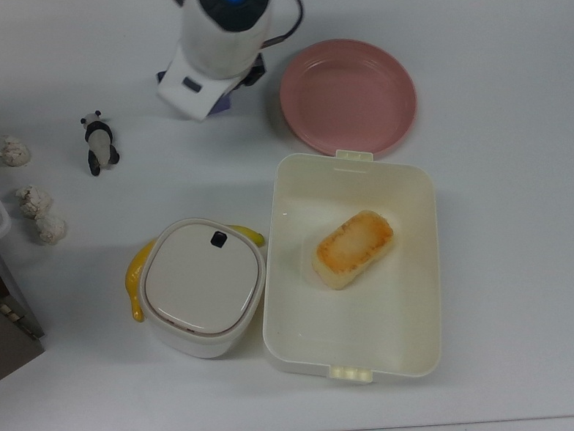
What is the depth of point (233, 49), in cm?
62.3
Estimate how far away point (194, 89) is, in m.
0.717
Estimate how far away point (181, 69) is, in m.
0.716
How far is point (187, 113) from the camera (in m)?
0.722
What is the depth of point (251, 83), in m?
0.883
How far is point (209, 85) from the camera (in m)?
0.715
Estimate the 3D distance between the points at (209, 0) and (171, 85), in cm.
15.5
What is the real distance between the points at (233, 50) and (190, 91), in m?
0.110
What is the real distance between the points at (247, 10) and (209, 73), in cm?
12.7
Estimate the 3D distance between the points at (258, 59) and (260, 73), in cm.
1.9
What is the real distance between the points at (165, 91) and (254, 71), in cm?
16.9
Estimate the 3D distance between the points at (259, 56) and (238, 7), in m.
0.261
